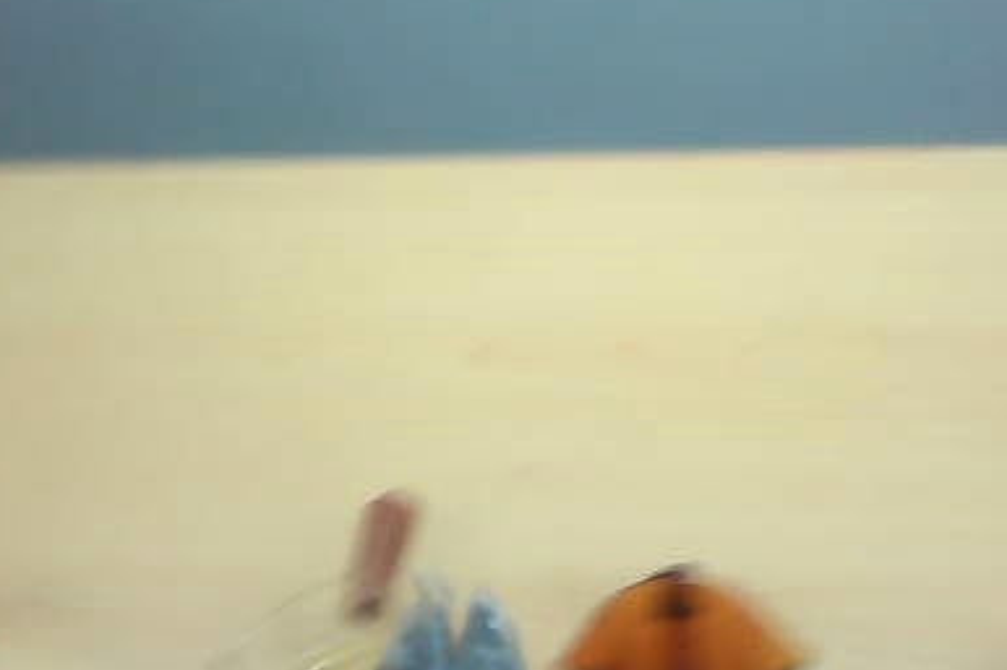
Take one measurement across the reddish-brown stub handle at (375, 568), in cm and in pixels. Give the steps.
Actual size ≈ 4.6 cm
Edge pixels: (363, 619), (395, 490)
Size in the image = sqrt((395 - 363)^2 + (619 - 490)^2) = 133 px
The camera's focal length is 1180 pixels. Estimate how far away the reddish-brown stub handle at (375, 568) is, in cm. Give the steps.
Depth = focal length * actual size / size in the image = 1180 * 4.6 / 133 = 40.8 cm
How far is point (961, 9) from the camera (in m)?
1.790
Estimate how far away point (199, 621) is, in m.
0.444
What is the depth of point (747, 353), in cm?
55.9
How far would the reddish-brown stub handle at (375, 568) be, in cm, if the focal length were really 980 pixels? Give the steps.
Depth = focal length * actual size / size in the image = 980 * 4.6 / 133 = 33.9 cm
